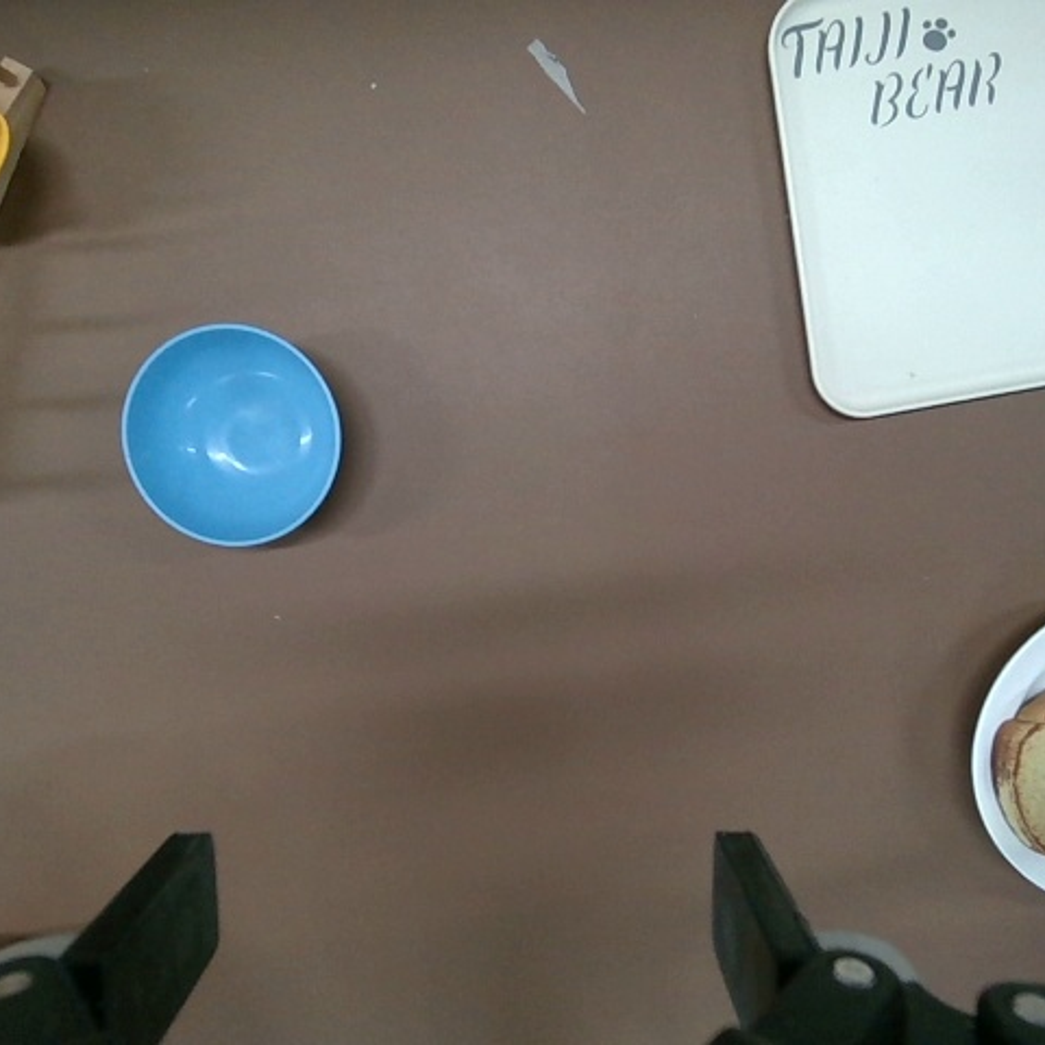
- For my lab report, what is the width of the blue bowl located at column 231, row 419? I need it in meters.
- about 0.130 meters
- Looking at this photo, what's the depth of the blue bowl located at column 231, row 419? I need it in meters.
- about 0.549 meters
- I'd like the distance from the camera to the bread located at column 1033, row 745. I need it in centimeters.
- about 52.2 centimeters
